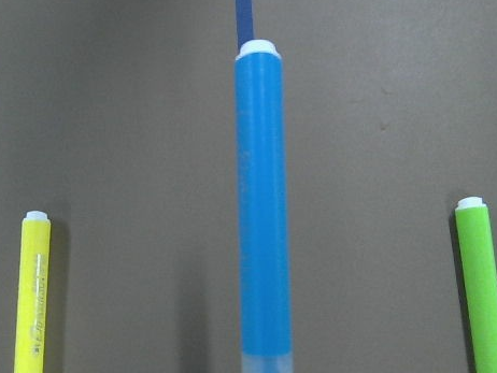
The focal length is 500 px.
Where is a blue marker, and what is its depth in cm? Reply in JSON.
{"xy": [263, 215], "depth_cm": 14.6}
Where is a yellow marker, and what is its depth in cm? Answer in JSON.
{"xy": [32, 299], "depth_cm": 27.2}
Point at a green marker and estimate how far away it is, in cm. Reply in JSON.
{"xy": [484, 299], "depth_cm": 24.2}
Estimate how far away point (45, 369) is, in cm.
27.6
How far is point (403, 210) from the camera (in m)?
0.267
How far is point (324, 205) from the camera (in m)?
0.274
